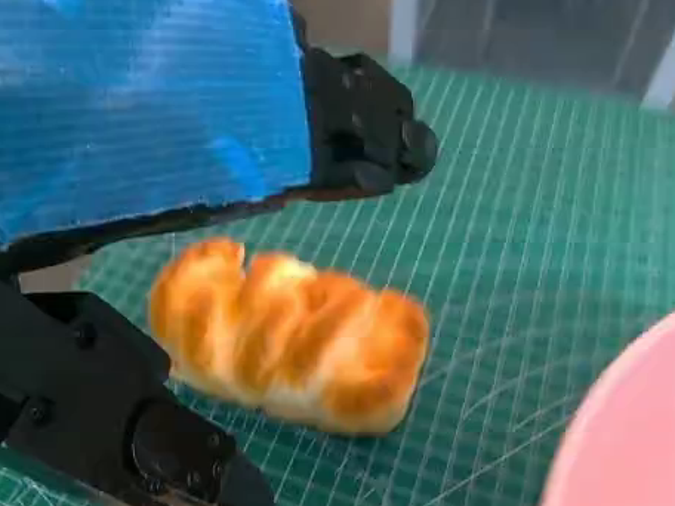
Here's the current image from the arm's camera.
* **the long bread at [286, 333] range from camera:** 21 cm
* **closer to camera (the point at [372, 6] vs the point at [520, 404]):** The point at [520, 404]
